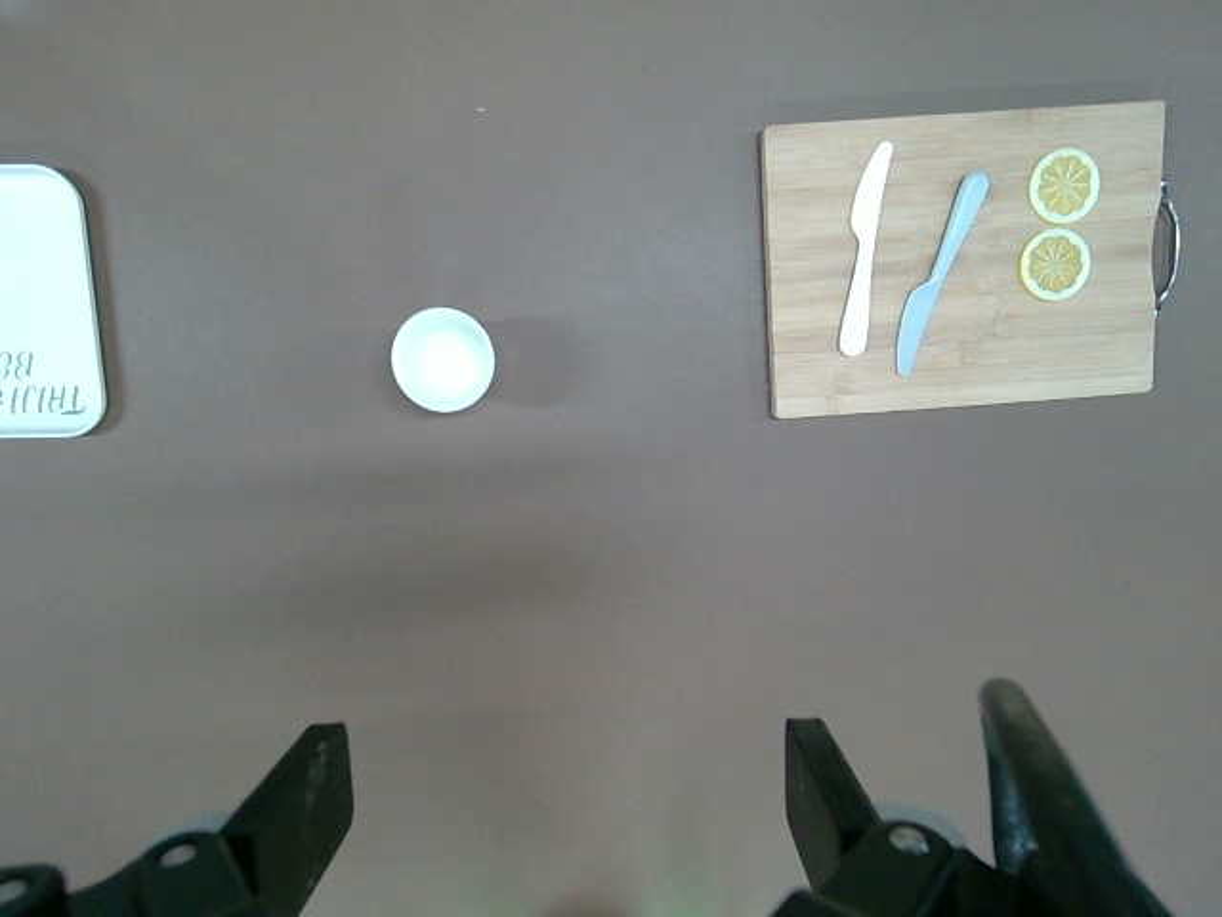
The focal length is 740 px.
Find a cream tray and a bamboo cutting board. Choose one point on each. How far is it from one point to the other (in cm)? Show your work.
Cream tray: at (29, 213), depth ≈ 60.0 cm
Bamboo cutting board: at (1106, 287), depth ≈ 62.2 cm
Difference across the image ≈ 89.9 cm
Depth difference = 62.2 - 60.0 = 2.2 cm
Distance = sqrt(difference across the image^2 + depth difference^2) = sqrt(89.9^2 + 2.2^2) = 89.9 cm
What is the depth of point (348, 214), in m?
0.611
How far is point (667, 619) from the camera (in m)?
0.667
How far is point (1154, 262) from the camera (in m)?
0.628
